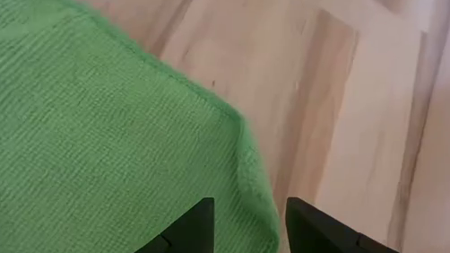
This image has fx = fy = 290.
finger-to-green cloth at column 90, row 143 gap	7.2 centimeters.
